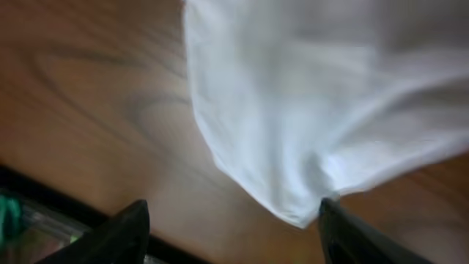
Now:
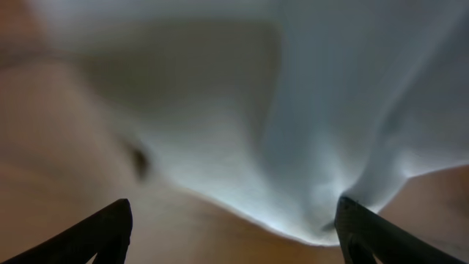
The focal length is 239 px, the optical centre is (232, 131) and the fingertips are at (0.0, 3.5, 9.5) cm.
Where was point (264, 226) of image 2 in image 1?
[266, 208]
